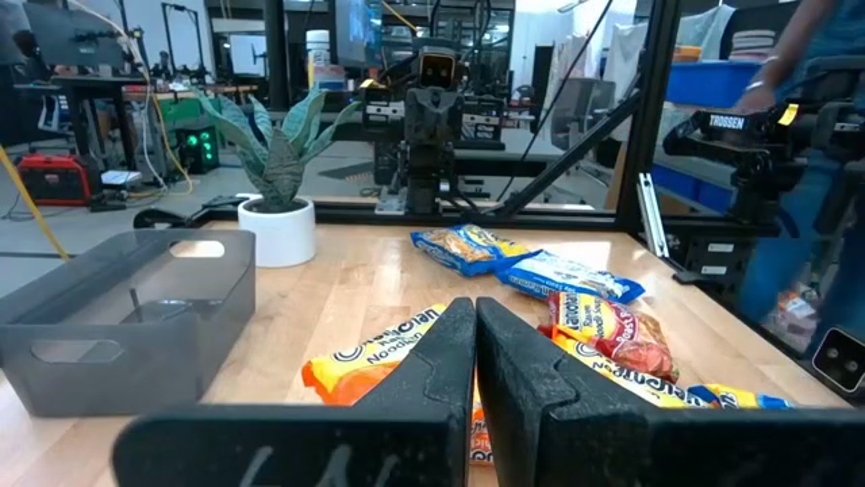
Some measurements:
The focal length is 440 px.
(1) What forward advance puts the fingertips level with the grey bin at (122, 326) (inches)?
Solution: 6.0 inches
(2) From the wrist camera, does the grey bin at (122, 326) show up left or right of the gripper?
Solution: left
